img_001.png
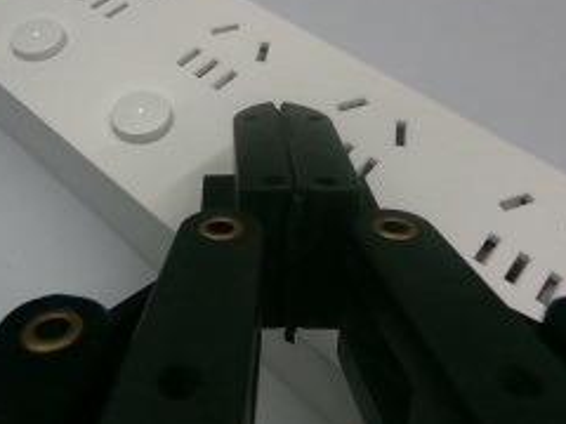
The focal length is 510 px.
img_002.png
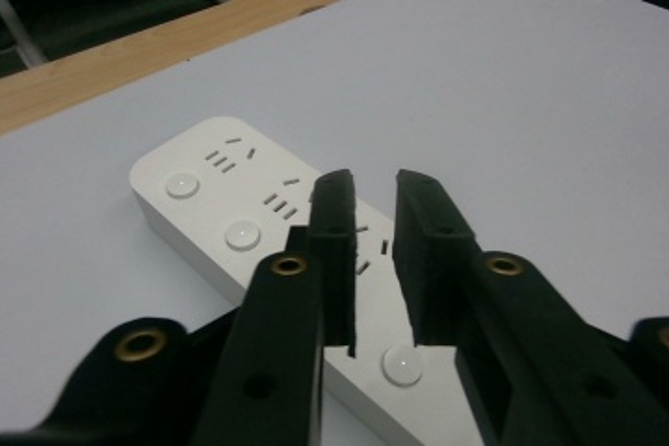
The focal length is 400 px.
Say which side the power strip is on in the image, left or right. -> left
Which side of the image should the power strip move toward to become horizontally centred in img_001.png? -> left
